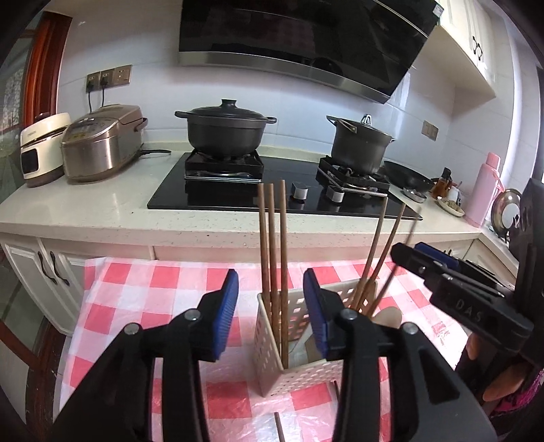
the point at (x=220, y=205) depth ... 0.432 metres
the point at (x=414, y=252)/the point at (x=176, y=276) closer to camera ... the point at (x=414, y=252)
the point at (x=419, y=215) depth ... 0.608 metres
